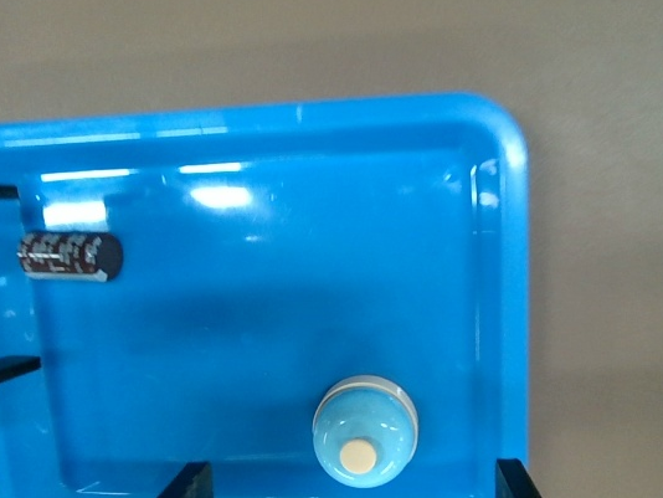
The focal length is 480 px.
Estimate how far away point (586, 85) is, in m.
0.27
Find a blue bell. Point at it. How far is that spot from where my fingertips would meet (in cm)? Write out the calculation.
Where the fingertips would meet: pixel (353, 468), depth ~ 16.4 cm
Blue bell: pixel (365, 430), depth ~ 26.7 cm
Forward = object depth - fingertip depth = 26.7 - 16.4 = 10.3 cm
Right of the fingertips ~ 0.0 cm
Down from the fingertips ~ 1.6 cm
Straight-line distance = sqrt(forward**2 + right**2 + down**2) = sqrt(10.3**2 + 0.0**2 + 1.6**2) = 10.4 cm
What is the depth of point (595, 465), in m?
0.30
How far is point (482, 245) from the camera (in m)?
0.27
